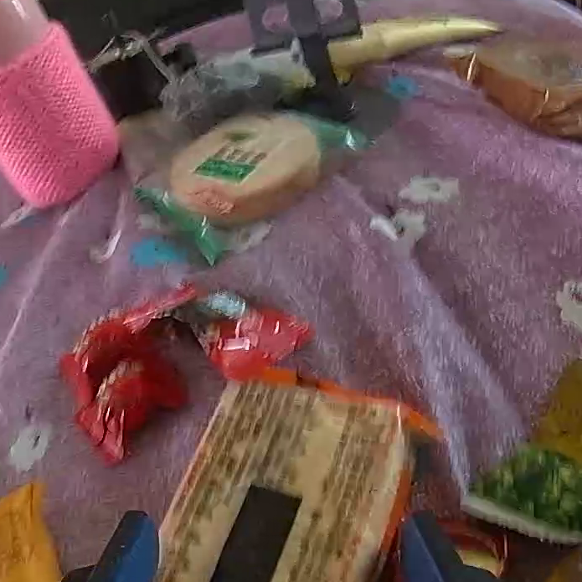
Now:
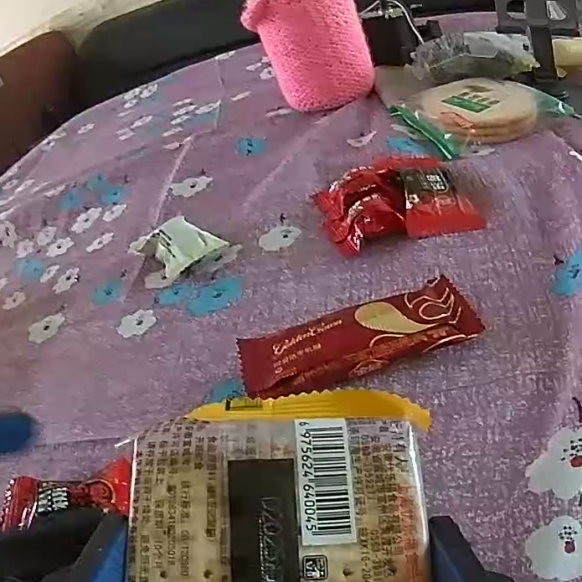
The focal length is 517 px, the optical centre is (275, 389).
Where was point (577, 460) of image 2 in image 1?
out of view
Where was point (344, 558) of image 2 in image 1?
out of view
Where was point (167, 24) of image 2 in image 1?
out of view
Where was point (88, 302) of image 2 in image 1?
out of view
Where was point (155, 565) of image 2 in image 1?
out of view
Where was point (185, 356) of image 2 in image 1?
out of view
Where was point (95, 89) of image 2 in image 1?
out of view
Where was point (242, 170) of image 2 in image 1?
out of view
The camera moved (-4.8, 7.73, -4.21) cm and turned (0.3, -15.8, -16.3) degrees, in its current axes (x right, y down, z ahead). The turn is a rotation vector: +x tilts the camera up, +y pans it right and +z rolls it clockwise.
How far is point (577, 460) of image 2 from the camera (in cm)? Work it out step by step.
Match in image 1: out of view, so can't triangulate
Estimated depth ≈ 13.0 cm
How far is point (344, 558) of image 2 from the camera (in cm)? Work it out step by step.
Match in image 1: out of view, so can't triangulate
Estimated depth ≈ 10.4 cm
